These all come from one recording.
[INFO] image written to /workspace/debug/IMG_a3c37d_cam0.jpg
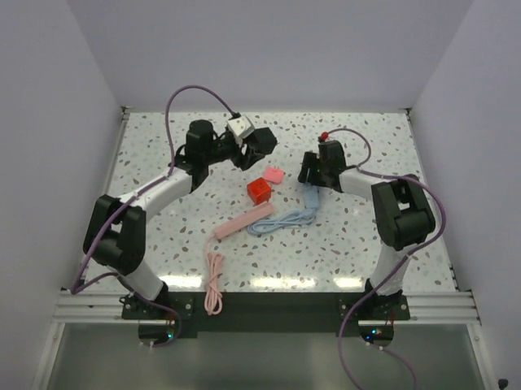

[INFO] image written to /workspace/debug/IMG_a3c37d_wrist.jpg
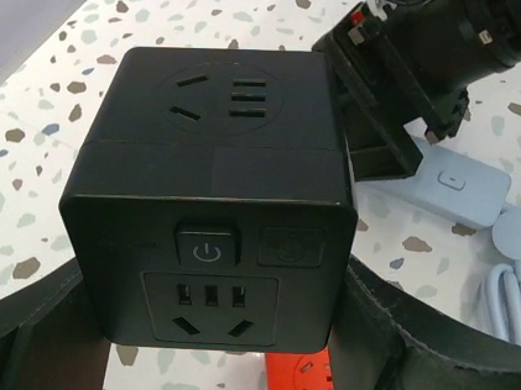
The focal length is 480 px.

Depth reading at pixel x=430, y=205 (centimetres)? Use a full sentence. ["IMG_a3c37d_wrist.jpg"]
The camera sees pixel x=430, y=205 at a depth of 35.3 cm.

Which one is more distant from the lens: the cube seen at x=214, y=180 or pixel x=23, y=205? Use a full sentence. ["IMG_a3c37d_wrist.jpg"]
Of the cube seen at x=214, y=180 and pixel x=23, y=205, the more distant from the viewpoint is pixel x=23, y=205.

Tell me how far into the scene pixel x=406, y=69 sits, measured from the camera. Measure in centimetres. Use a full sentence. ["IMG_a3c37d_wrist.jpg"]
Along the camera's viewing axis, pixel x=406, y=69 is 27.3 cm out.

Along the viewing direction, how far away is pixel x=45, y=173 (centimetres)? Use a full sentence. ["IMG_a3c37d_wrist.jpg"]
The camera is separated from pixel x=45, y=173 by 40.1 cm.

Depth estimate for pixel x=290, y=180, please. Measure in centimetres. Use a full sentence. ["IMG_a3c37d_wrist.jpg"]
Seen from the camera, pixel x=290, y=180 lies at a depth of 9.3 cm.

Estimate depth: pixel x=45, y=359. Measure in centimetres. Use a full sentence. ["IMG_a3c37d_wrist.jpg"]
The depth at pixel x=45, y=359 is 8.9 cm.

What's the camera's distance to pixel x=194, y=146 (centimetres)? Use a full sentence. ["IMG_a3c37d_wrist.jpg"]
From where the picture was taken, pixel x=194, y=146 is about 9.9 cm away.

